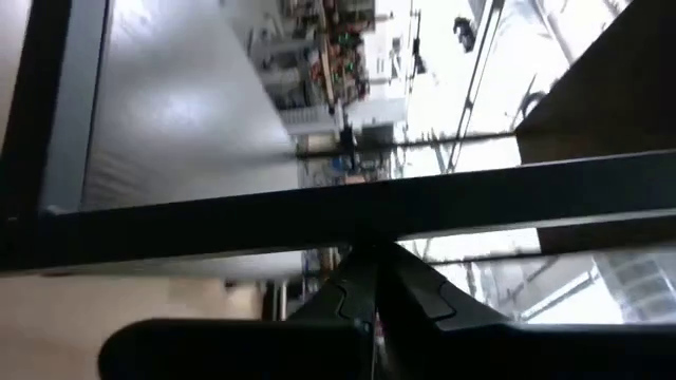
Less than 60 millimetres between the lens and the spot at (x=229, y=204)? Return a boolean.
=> false
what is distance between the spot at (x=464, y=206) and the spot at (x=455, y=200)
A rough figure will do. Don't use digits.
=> three millimetres
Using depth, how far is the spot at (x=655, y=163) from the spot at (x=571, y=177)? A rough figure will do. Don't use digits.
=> twenty-three millimetres
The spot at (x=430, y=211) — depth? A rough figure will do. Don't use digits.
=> ninety-six millimetres
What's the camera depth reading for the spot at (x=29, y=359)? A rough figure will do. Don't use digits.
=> two hundred four millimetres
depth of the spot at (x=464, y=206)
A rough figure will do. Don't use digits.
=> ninety-seven millimetres
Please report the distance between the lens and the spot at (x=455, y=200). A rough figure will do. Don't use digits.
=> ninety-seven millimetres
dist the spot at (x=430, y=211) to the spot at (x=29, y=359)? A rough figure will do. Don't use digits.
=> two hundred fifty-six millimetres
